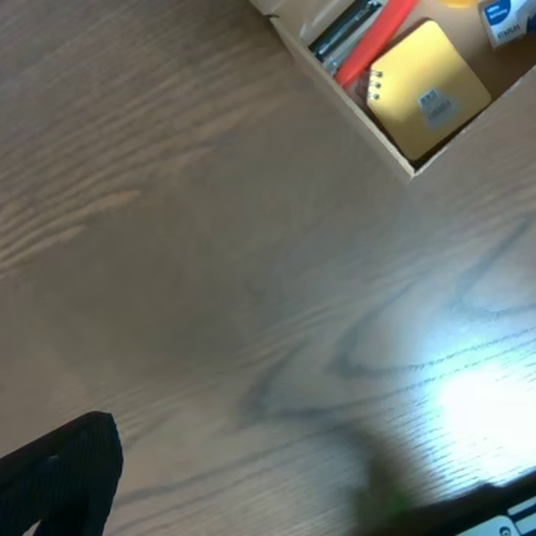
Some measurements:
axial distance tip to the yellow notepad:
32.5 cm
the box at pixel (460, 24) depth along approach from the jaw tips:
35.2 cm
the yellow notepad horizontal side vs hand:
right
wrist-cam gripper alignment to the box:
9.7 cm to the right; 7.9 cm up
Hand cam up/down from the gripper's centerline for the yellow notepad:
up
